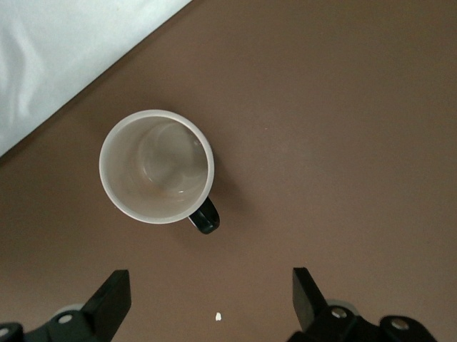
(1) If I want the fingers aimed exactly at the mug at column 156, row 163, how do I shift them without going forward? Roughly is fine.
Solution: Left by 72 millimetres; up by 52 millimetres
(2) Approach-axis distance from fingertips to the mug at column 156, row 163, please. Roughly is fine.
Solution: 156 millimetres
